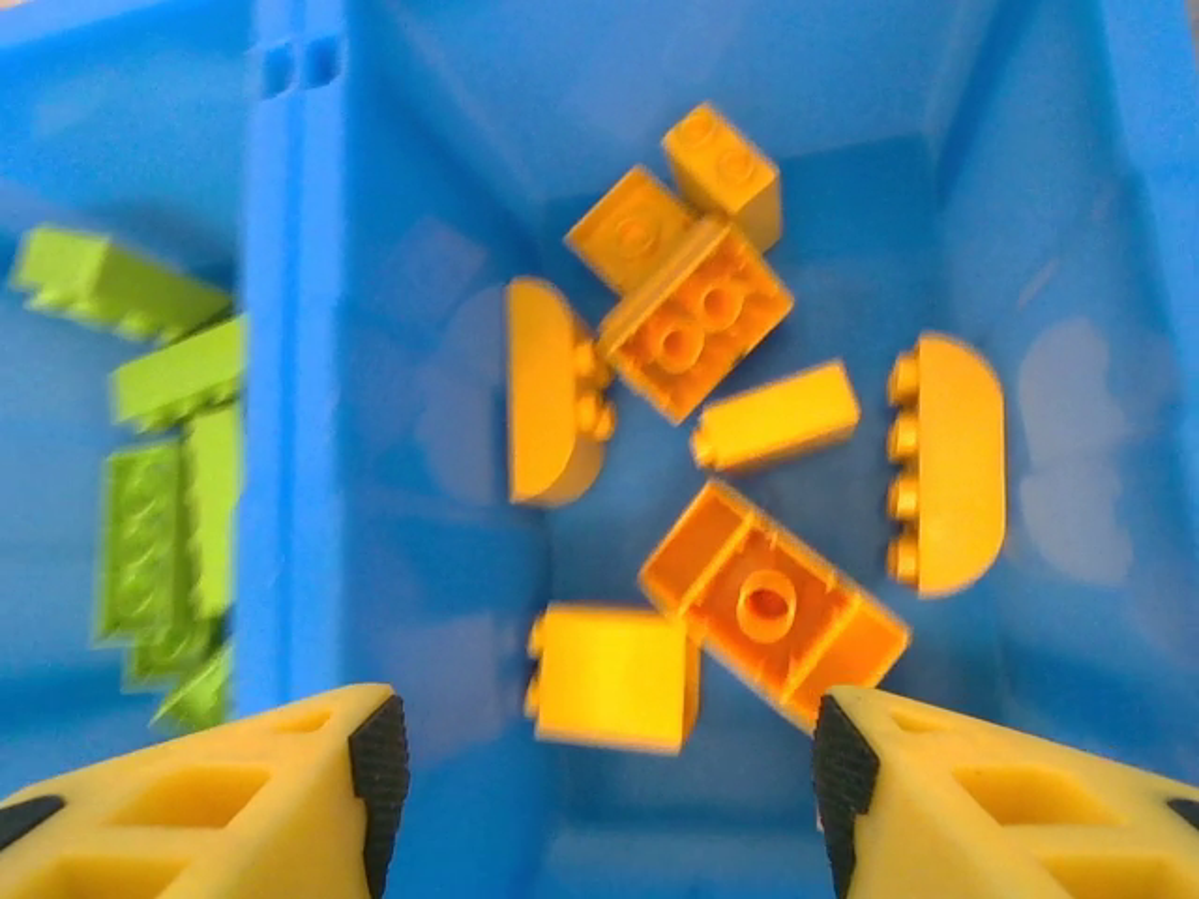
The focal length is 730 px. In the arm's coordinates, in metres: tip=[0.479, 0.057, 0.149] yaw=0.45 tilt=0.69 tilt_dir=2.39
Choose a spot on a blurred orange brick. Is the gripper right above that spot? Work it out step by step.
Blurred orange brick: pixel (609, 678)
Going straight down, the gripper lands at: (711, 652)
Error right in the image ≈ -0.028 m
Error up in the image ≈ -0.008 m
Image right, in the arm's axes = (cos(yaw), sin(yaw)) = (cos(0.45), sin(0.45)) = (0.900, 0.435)
Image up, in the arm's axes = (-sin(yaw), cos(yaw)) = (-0.435, 0.900)
Move = error right × image right + error up × image up = -0.028 × (0.900, 0.435) + (-0.008) × (-0.435, 0.900) = (-0.022, -0.019) m
Target = tip + move = (0.479, 0.057) + (-0.022, -0.019) = (0.457, 0.038) m
Length of the move = √((-0.022)² + (-0.019)²) = 0.029 m
Lined up (within 0.02 m)? 0.029 ≥ 0.02, so no
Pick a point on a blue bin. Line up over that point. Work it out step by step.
Blue bin: pixel (281, 375)
Going straight down, the gripper lands at: (711, 652)
Error right in the image ≈ -0.069 m
Error up in the image ≈ 0.055 m
Image right, in the arm's axes = (cos(yaw), sin(yaw)) = (cos(0.45), sin(0.45)) = (0.900, 0.435)
Image up, in the arm's axes = (-sin(yaw), cos(yaw)) = (-0.435, 0.900)
Move = error right × image right + error up × image up = -0.069 × (0.900, 0.435) + 0.055 × (-0.435, 0.900) = (-0.086, 0.019) m
Target = tip + move = (0.479, 0.057) + (-0.086, 0.019) = (0.393, 0.076) m
Length of the move = √((-0.086)² + 0.019²) = 0.088 m
Lined up before moving (within 0.02 m)? 0.088 ≥ 0.02, so no
